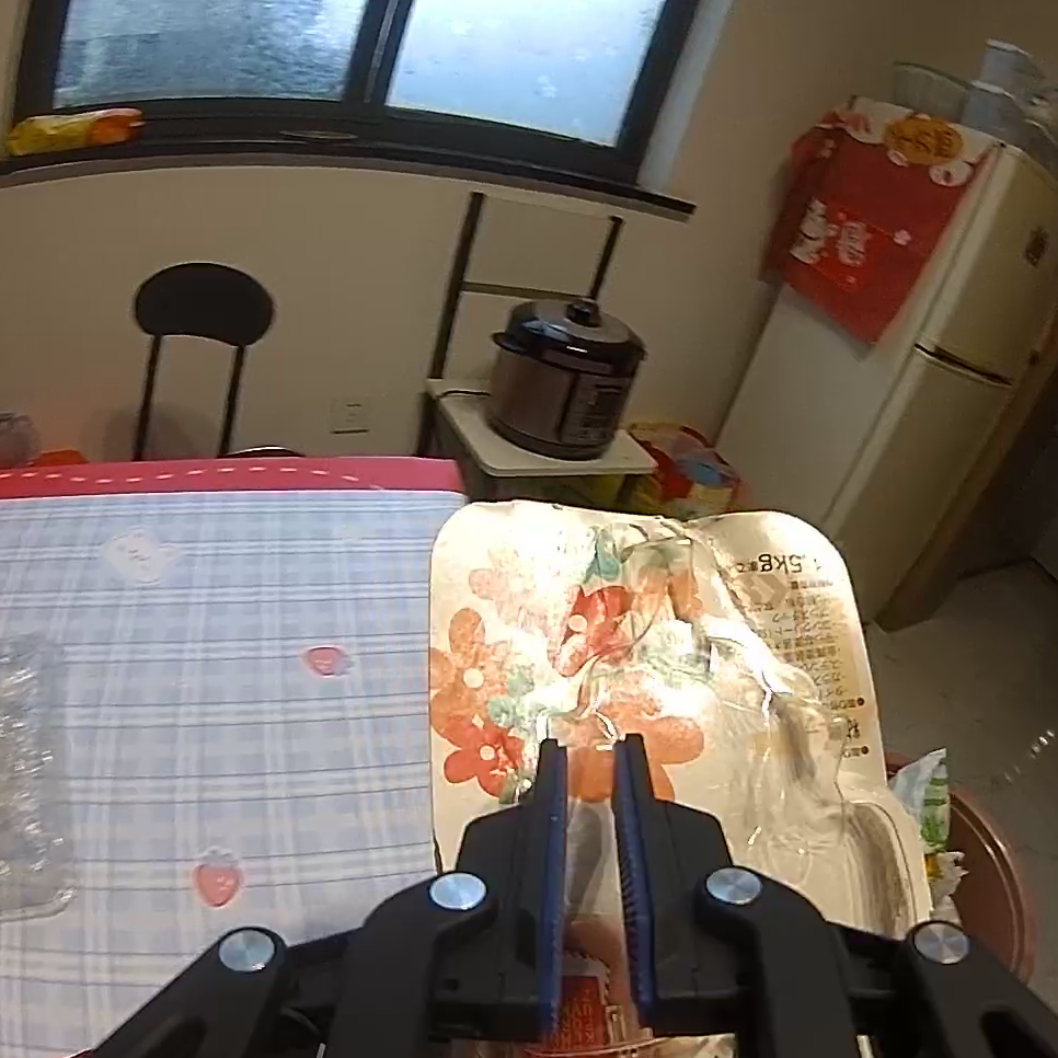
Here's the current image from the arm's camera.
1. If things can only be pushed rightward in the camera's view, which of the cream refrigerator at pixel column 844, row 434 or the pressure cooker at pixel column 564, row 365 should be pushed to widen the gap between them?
the cream refrigerator
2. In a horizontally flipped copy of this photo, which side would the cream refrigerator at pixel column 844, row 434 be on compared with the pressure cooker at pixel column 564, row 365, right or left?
left
